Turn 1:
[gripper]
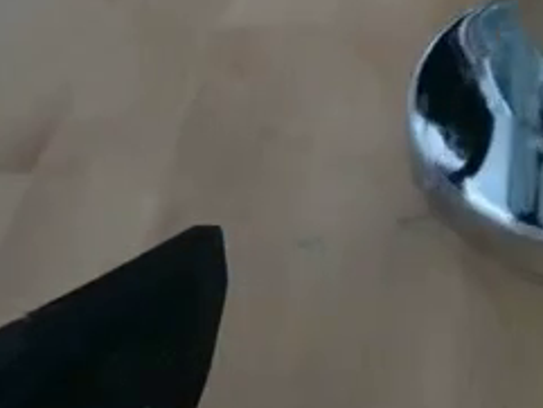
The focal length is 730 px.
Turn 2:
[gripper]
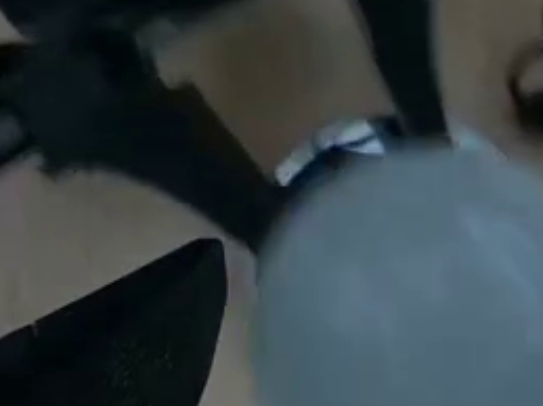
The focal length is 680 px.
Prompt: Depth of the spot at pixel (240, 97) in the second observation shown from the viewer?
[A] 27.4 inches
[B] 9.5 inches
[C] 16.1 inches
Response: B

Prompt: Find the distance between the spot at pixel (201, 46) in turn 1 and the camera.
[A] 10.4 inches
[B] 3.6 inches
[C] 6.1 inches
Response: A

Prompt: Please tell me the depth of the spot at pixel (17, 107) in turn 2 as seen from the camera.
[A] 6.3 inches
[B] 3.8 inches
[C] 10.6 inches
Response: A

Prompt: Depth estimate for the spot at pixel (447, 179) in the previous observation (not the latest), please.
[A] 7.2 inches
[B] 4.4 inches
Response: A

